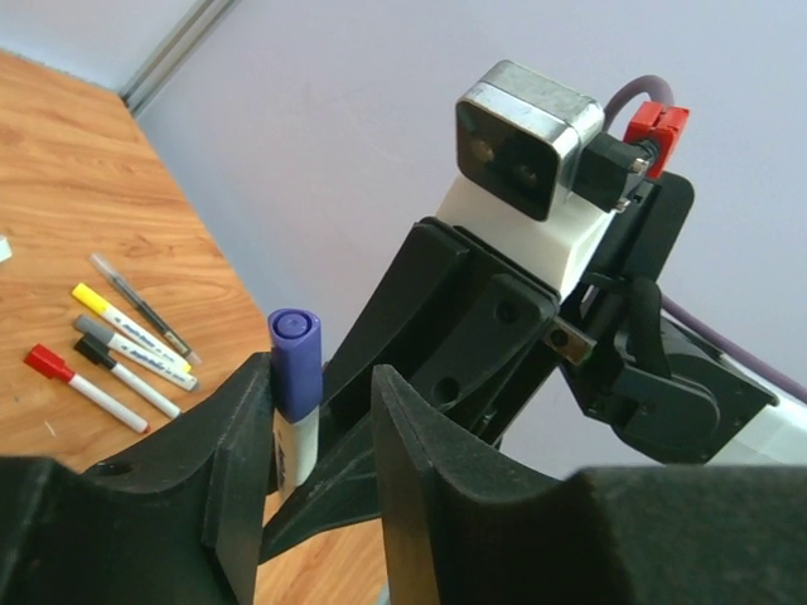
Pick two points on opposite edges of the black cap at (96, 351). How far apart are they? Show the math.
Actual span ≈ 3.3 cm
Edge pixels: (78, 340), (116, 364)
Apparent span = √((116 − 78)² + (364 − 340)²) = 45 px
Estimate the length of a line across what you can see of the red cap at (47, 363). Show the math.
Actual span ≈ 3.3 cm
Edge pixels: (30, 352), (71, 379)
Apparent span = √((71 − 30)² + (379 − 352)²) = 49 px
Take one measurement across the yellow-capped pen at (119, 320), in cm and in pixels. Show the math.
Actual span ≈ 12.2 cm
Edge pixels: (74, 287), (188, 372)
Apparent span = √((188 − 74)² + (372 − 287)²) = 142 px
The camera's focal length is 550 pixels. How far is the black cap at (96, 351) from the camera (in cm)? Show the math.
Distance = focal length × actual span / apparent span = 550 × 3.3 / 45 = 40.3 cm
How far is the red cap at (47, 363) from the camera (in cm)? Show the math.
Distance = focal length × actual span / apparent span = 550 × 3.3 / 49 = 37.0 cm
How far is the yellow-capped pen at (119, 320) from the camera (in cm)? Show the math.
Distance = focal length × actual span / apparent span = 550 × 12.2 / 142 = 47.3 cm
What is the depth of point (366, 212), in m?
0.71
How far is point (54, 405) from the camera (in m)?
0.38
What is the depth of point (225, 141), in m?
0.78
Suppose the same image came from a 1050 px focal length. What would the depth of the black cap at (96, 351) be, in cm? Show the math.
Distance = focal length × actual span / apparent span = 1050 × 3.3 / 45 = 77.0 cm
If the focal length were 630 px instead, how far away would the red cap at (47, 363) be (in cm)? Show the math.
Distance = focal length × actual span / apparent span = 630 × 3.3 / 49 = 42.4 cm
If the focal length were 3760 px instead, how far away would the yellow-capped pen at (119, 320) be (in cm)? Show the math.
Distance = focal length × actual span / apparent span = 3760 × 12.2 / 142 = 323.0 cm
